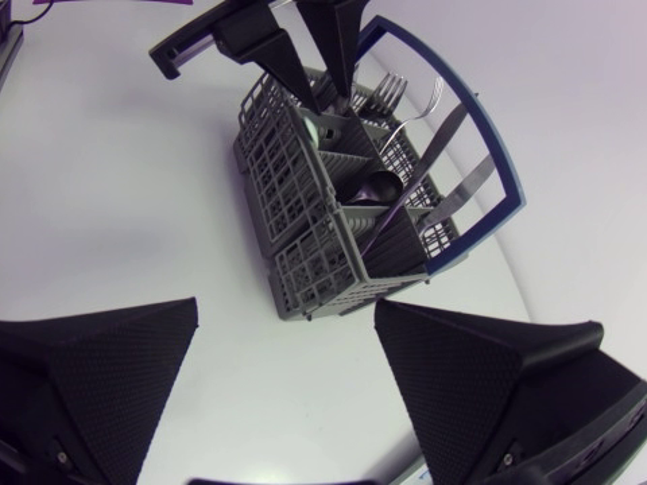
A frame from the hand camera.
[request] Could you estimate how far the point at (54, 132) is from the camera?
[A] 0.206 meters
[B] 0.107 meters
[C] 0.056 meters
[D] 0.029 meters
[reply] [A] 0.206 meters
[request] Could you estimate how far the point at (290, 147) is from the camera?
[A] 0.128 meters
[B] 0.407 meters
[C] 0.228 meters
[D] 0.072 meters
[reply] [C] 0.228 meters
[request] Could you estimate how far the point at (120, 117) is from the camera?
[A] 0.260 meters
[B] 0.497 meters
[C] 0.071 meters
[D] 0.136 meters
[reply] [A] 0.260 meters
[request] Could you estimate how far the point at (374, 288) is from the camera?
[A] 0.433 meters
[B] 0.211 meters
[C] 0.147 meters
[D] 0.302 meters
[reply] [B] 0.211 meters
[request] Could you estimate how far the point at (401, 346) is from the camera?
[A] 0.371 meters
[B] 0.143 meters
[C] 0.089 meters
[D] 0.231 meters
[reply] [C] 0.089 meters
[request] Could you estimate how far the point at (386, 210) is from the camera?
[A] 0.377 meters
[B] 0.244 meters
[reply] [B] 0.244 meters
